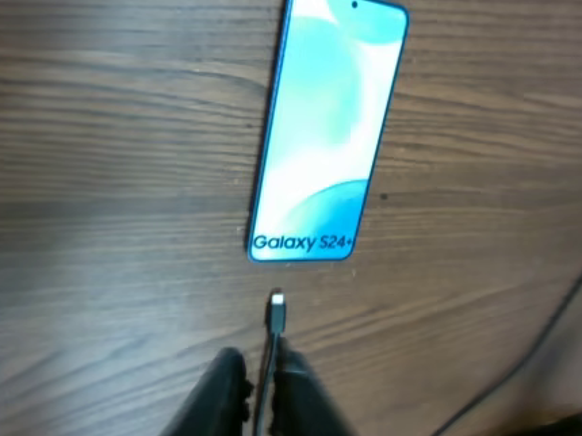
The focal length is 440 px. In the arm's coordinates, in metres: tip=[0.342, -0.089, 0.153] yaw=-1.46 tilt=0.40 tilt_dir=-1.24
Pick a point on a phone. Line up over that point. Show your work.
Phone: pixel (328, 121)
Going straight down, the gripper lands at: (149, 175)
Error right in the image ~ 0.100 m
Error up in the image ~ 0.025 m
Image right, in the arm's axes = (cos(yaw), sin(yaw)) = (cos(-1.46), sin(-1.46)) = (0.111, -0.994)
Image up, in the arm's axes = (-sin(yaw), cos(yaw)) = (0.994, 0.111)
Move = error right * image right + error up * image up = 0.100 * (0.111, -0.994) + 0.025 * (0.994, 0.111) = (0.036, -0.097) m
Target = tip + move = (0.342, -0.089) + (0.036, -0.097) = (0.378, -0.186) m
Length of the move = sqrt(0.036**2 + (-0.097)**2) = 0.103 m
Lined up before the move (within 0.02 m)? 0.103 >= 0.02, so no
